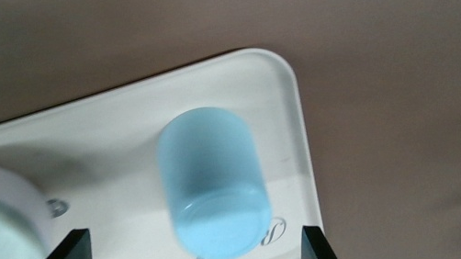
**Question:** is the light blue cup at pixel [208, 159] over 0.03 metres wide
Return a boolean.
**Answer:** true

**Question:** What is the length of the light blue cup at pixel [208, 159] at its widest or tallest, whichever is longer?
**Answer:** ~0.104 metres

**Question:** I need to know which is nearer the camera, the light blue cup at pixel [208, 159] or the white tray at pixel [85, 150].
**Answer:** the light blue cup

